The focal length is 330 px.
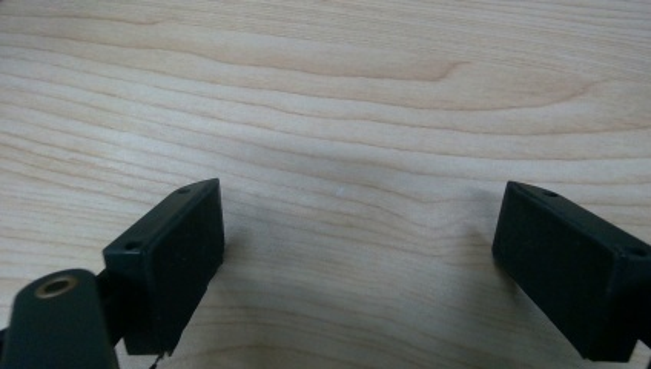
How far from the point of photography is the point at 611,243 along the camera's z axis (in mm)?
61

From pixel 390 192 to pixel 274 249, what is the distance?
42 mm

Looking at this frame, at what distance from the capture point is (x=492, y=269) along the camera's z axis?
10.0cm

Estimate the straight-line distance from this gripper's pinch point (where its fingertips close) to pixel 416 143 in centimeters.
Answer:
3.5

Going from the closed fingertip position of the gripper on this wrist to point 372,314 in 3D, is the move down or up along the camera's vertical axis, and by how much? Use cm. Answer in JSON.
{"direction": "down", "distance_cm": 2.8}

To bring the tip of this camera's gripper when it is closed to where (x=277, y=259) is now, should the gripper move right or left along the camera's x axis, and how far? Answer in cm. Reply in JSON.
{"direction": "left", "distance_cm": 2.3}

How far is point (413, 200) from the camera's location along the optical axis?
11.0 cm

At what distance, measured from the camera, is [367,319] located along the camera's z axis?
94 mm

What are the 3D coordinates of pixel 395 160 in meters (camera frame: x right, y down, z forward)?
(0.025, -0.009, 0.117)

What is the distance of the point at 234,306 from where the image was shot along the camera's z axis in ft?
0.314

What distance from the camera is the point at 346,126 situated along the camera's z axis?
123 mm

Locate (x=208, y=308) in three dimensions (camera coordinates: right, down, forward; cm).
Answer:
(-3.3, 3.5, 9.5)

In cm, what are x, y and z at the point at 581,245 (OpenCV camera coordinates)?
(5.1, 1.2, 6.5)

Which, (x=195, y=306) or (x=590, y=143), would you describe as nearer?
(x=195, y=306)

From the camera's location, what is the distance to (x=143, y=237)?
0.063m

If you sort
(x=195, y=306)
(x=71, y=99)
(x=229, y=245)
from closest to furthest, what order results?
(x=195, y=306)
(x=229, y=245)
(x=71, y=99)

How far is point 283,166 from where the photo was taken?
0.116 meters

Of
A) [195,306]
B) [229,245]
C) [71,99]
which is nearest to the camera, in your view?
[195,306]

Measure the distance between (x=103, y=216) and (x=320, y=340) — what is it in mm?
80

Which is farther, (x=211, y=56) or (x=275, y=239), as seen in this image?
(x=211, y=56)

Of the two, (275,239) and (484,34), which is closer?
(275,239)

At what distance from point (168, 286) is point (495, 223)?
3.76 inches

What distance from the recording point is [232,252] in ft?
0.337

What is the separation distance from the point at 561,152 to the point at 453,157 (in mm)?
39

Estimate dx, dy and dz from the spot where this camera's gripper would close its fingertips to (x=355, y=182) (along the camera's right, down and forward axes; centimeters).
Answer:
(0.2, -0.9, 0.1)

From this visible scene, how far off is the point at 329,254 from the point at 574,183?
0.288 ft

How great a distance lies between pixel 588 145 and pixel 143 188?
15.8 cm
